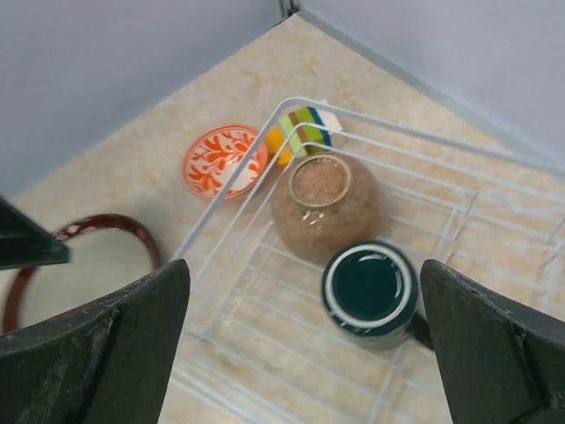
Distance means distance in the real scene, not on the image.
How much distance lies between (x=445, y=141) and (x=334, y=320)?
0.310m

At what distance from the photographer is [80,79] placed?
626 mm

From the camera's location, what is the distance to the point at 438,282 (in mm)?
126

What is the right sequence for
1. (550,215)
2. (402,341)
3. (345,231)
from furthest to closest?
(550,215) > (345,231) > (402,341)

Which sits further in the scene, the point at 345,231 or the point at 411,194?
the point at 411,194

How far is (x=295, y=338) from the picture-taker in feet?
1.358

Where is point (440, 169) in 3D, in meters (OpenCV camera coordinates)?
(0.204, -0.055, 0.475)

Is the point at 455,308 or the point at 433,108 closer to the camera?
the point at 455,308

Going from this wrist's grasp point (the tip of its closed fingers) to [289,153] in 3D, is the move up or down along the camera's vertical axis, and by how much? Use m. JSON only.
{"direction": "up", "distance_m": 0.098}

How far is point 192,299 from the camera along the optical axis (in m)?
0.465

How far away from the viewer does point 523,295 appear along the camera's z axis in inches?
14.91

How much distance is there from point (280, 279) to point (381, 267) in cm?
16.5

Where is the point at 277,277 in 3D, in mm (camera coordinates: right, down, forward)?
(-5, 78, 453)

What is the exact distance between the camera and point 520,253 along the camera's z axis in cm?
40.1

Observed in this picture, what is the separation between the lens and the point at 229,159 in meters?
0.503

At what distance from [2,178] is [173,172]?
302 mm

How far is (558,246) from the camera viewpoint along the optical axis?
15.50 inches

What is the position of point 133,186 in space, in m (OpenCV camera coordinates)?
(-0.215, -0.036, 0.575)

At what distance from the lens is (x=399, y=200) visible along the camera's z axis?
1.532ft

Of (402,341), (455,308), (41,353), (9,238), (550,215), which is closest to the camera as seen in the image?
(41,353)

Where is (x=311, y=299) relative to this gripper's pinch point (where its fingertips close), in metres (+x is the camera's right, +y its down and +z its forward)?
(0.024, 0.077, 0.283)

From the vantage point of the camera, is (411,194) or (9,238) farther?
(411,194)

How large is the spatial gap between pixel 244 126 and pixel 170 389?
1.064 feet

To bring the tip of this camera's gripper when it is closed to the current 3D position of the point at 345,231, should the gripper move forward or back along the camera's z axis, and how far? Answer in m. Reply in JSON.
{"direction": "forward", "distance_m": 0.236}

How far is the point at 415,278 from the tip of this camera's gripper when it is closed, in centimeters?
18.6

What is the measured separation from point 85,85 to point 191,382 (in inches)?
19.35

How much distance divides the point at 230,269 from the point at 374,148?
0.249 meters
